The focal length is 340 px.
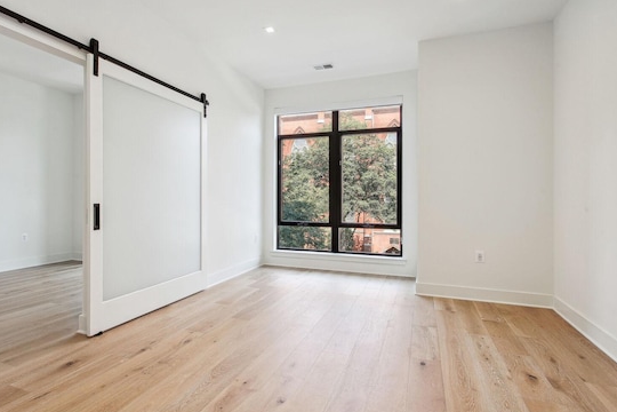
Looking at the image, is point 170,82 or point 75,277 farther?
point 75,277

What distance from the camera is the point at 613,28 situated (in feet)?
7.80

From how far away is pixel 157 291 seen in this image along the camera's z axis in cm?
304

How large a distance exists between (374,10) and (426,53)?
3.04 ft

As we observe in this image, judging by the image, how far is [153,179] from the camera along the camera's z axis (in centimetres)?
304

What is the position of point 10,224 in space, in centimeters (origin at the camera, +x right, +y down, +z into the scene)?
(-438, 28, 468)

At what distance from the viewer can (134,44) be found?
9.21ft

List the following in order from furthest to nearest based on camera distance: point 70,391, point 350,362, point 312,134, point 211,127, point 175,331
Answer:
point 312,134 → point 211,127 → point 175,331 → point 350,362 → point 70,391

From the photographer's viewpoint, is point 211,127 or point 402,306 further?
point 211,127

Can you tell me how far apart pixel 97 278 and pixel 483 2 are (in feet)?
12.8

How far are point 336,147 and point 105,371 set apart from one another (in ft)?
13.0

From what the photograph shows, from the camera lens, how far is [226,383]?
182 cm

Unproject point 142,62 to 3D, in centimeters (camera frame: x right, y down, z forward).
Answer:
(-147, -126, 289)

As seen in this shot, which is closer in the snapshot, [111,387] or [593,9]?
[111,387]

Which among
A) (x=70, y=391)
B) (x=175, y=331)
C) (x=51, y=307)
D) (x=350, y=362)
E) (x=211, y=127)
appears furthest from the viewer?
(x=211, y=127)

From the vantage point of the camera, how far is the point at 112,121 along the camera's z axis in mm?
2603

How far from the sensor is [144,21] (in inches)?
114

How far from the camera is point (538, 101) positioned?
3.43m

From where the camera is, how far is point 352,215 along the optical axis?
4994 mm

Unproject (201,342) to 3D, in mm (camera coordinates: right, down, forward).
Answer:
(-762, 967, 2349)

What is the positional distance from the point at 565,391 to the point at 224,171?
3647mm

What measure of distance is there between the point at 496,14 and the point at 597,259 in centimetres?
227

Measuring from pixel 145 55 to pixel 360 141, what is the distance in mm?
3006
